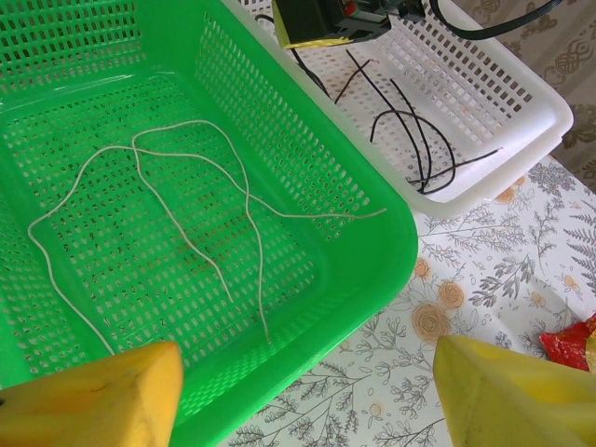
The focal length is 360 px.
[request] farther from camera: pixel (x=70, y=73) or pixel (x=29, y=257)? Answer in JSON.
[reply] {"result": "pixel (x=70, y=73)"}
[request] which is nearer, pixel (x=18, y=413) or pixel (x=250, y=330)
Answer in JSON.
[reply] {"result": "pixel (x=18, y=413)"}
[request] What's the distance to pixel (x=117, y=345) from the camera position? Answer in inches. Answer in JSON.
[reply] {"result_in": 10.4}
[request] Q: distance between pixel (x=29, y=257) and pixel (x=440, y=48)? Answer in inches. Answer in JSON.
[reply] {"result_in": 18.7}
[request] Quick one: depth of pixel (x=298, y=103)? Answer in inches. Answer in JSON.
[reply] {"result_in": 11.8}
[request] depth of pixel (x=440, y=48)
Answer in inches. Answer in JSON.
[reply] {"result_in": 17.5}
